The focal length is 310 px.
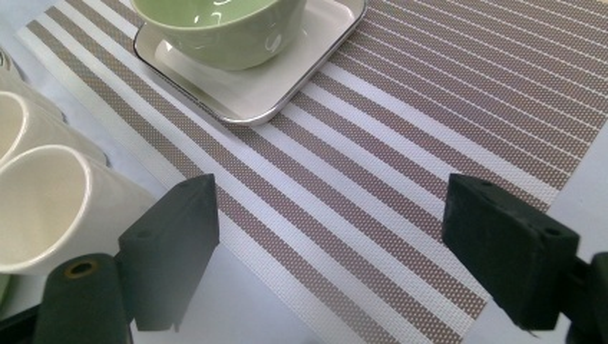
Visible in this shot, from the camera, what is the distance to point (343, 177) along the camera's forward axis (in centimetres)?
20.2

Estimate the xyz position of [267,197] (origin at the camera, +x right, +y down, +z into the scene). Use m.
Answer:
(-0.023, 0.017, 0.203)

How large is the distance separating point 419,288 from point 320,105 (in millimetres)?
135

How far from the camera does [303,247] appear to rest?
0.616 ft

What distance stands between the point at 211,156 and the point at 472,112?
0.181m

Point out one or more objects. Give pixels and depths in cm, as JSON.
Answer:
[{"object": "mat", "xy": [430, 144], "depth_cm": 20.2}]

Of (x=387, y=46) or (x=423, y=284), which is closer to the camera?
(x=423, y=284)

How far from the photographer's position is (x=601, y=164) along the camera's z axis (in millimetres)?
182

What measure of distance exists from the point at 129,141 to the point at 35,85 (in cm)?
12.6

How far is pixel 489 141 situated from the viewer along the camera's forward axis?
0.646ft

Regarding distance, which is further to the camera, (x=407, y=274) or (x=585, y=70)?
(x=585, y=70)

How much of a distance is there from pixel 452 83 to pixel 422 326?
0.158m

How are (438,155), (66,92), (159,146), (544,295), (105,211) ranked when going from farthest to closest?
(66,92)
(159,146)
(438,155)
(105,211)
(544,295)

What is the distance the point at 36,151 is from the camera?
15.9cm

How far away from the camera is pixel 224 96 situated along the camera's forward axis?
0.237m

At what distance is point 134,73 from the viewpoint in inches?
10.40

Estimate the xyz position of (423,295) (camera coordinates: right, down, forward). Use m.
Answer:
(0.065, 0.068, 0.168)

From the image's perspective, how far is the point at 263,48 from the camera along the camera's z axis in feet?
0.687
